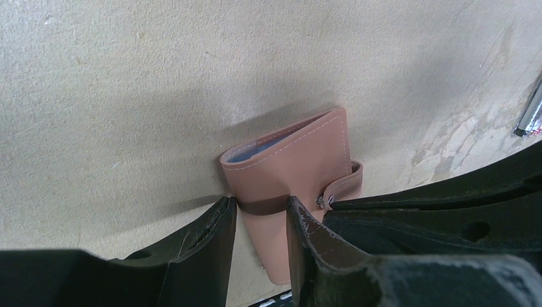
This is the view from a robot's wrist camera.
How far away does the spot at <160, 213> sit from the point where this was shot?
14.3 centimeters
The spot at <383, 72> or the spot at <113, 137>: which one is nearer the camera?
the spot at <113, 137>
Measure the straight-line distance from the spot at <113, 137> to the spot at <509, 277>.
13.1 centimeters
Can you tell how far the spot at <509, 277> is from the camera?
3.1 centimeters
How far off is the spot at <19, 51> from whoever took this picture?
9.2 centimeters
